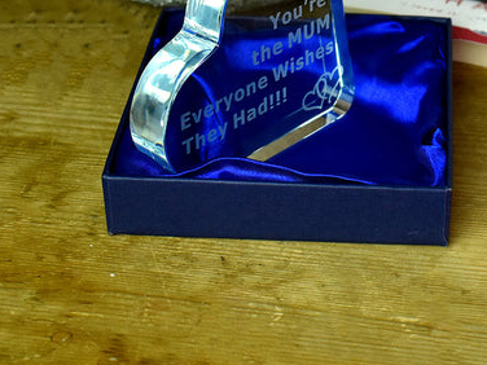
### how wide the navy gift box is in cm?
Maybe 13.1 centimeters.

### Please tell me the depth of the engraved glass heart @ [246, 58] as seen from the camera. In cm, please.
The camera is 51.0 centimeters from the engraved glass heart @ [246, 58].

